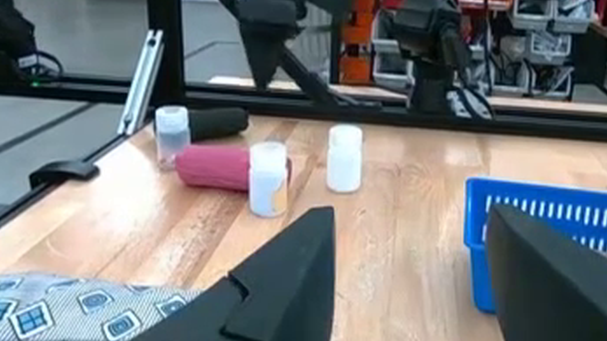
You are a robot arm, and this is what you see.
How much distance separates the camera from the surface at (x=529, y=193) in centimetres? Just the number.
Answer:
44.0
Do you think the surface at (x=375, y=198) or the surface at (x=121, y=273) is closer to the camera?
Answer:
surface at (x=121, y=273)
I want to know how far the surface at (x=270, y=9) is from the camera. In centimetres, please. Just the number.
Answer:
51.8
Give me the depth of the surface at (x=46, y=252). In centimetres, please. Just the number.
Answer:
46.7
